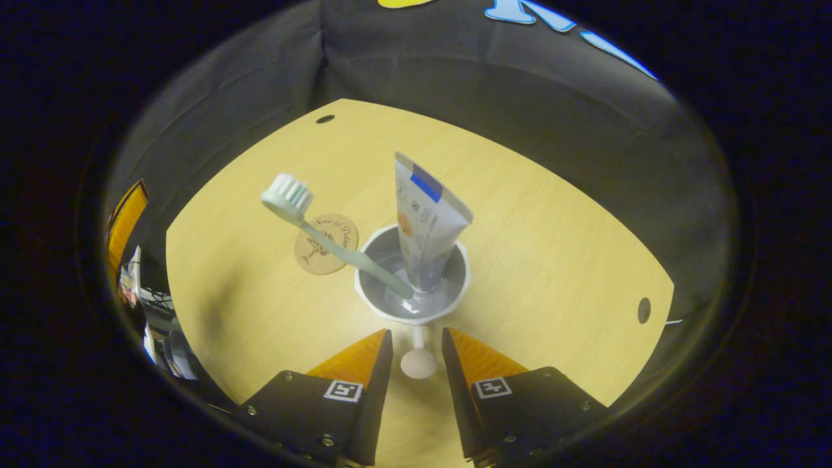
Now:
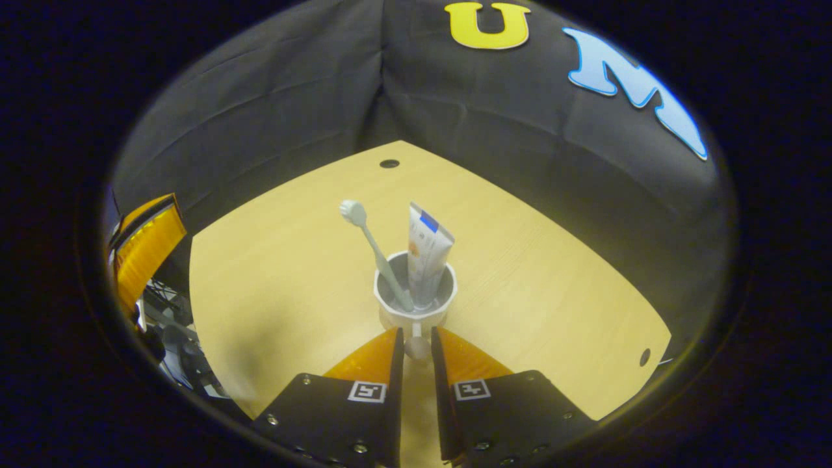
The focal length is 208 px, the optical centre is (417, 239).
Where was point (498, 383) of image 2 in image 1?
on the gripper
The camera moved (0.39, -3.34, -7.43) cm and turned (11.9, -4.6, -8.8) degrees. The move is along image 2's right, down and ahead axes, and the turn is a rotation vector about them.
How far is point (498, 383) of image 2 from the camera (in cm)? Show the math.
Match in image 1: it moves with the camera, so can't triangulate
Depth ≈ 6.2 cm
